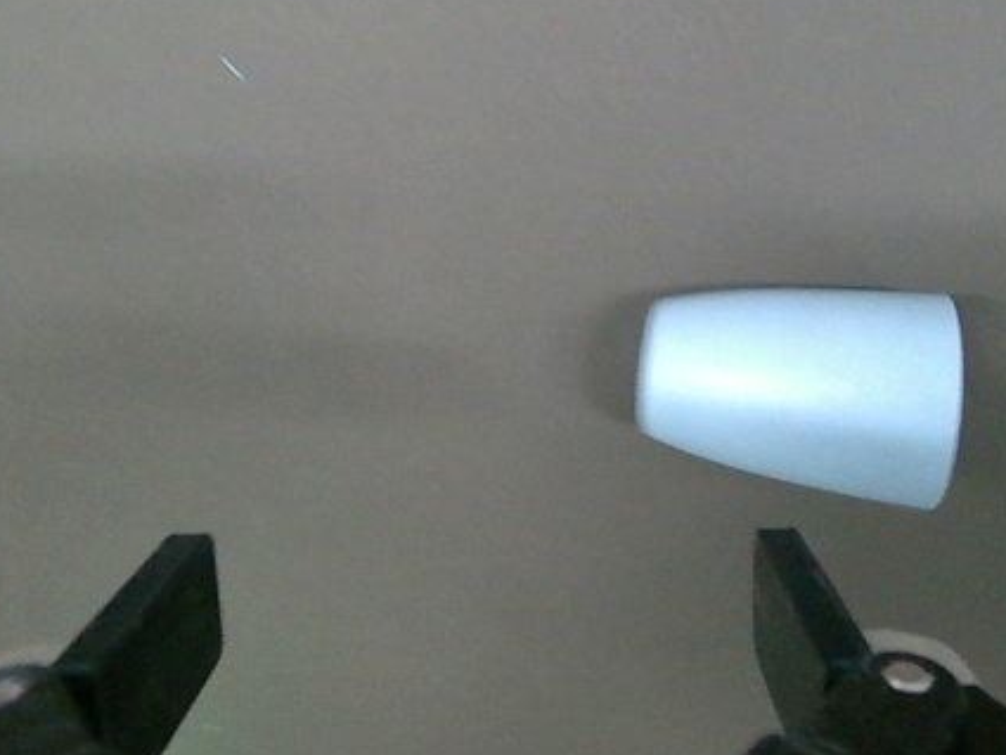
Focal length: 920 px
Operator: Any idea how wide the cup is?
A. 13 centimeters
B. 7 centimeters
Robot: B
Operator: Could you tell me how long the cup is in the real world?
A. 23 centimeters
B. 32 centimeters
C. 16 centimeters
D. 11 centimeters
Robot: D
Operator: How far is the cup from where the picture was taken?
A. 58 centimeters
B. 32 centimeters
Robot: B
